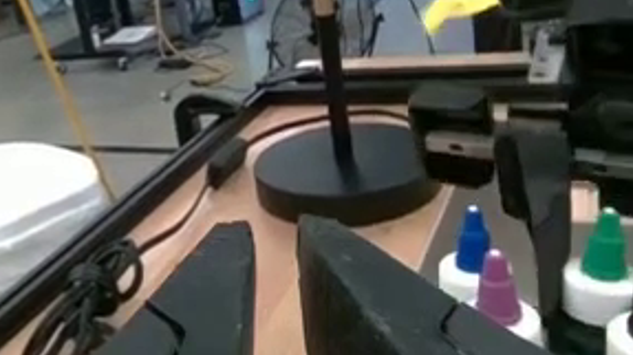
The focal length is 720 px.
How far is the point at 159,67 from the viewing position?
3.959m

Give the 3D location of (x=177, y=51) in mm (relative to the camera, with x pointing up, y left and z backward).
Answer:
(740, 824, -4102)

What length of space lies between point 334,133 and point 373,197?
7.6 cm

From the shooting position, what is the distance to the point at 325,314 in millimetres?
91

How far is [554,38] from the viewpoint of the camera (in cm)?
83.3

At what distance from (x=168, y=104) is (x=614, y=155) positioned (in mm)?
3153

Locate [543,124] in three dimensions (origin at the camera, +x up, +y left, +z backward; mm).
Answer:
(24, -95, -322)

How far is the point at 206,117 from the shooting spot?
30.92 inches

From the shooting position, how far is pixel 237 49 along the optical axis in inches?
158.36

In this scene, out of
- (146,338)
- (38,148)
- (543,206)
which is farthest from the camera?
(38,148)

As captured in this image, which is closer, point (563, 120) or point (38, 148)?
point (563, 120)

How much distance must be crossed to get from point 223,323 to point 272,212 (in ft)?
1.661

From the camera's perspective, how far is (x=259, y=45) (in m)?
4.041

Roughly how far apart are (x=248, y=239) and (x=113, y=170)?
2717 millimetres

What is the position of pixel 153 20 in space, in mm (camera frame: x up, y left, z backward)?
(1012, 1060, -4465)

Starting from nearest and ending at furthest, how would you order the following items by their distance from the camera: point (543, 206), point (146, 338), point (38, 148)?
point (146, 338), point (543, 206), point (38, 148)

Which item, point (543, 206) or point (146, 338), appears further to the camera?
point (543, 206)

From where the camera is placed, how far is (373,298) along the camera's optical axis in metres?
0.079

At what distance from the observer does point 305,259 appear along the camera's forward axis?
0.332ft

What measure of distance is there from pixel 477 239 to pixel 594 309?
0.046 m

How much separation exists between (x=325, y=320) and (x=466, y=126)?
262 mm

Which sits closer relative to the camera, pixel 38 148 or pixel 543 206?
pixel 543 206

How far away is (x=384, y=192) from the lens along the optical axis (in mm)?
547
